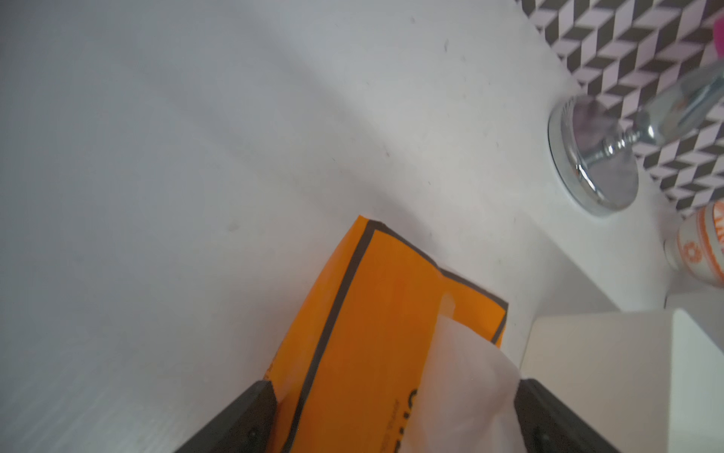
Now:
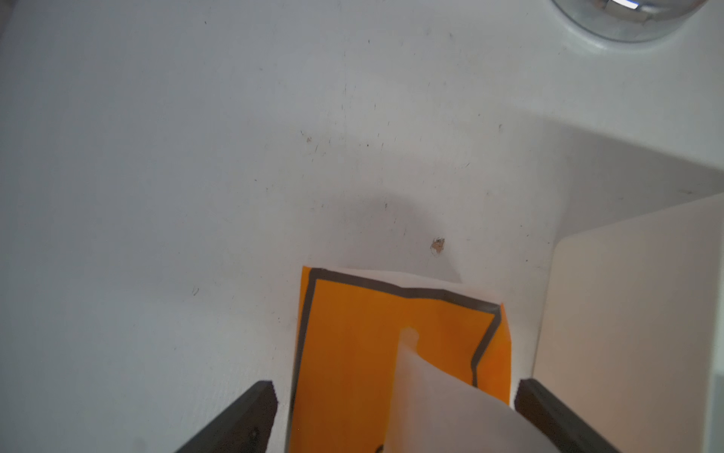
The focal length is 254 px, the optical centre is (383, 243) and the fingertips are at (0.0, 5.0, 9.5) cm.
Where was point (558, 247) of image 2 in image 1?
[536, 323]
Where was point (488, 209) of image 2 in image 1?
[497, 273]
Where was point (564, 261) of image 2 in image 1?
[541, 333]
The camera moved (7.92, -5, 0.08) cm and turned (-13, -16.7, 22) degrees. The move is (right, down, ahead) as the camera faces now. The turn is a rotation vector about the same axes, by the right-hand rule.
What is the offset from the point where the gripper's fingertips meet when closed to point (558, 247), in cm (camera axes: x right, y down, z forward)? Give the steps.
Same point in image 1: (536, 323)
Lens distortion: small
Corrected for the turn = (536, 323) rotated by (13, 16.7, -22) degrees = (670, 183)
Parallax in x = 670 - 558 = 112 px
Pixels from centre = 670 - 383 = 287 px
Depth = (focal length * move right - pixels from centre * move ahead) / parallax = (254 * 7.92 - 287 * 0.08) / 112 = (2011.68 - 22.96) / 112 = 1988.72 / 112 = 17.8 cm
Right of the camera = (x - centre x) * depth / focal length = (558 - 383) * 17.8 / 254 = 12.3 cm
Down from the camera = (y - centre y) * depth / focal length = (247 - 243) * 17.8 / 254 = 0.3 cm
Offset = (right, down, depth) - fingertips = (12.3, 0.3, 17.8) - (0.0, 5.0, 9.5) = (12.3, -4.7, 8.3) cm
Between the fingers? no
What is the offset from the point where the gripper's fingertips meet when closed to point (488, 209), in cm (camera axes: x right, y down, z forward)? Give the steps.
Same point in image 1: (497, 273)
Lens distortion: small
Corrected for the turn = (497, 273) rotated by (13, 16.7, -22) degrees = (597, 144)
Parallax in x = 597 - 488 = 109 px
Pixels from centre = 597 - 383 = 214 px
Depth = (focal length * move right - pixels from centre * move ahead) / parallax = (254 * 7.92 - 214 * 0.08) / 109 = (2011.68 - 17.12) / 109 = 1994.56 / 109 = 18.3 cm
Right of the camera ~ 7.5 cm
Down from the camera ~ -2.3 cm
Offset = (right, down, depth) - fingertips = (7.5, -2.3, 18.3) - (0.0, 5.0, 9.5) = (7.5, -7.3, 8.8) cm
Between the fingers? no
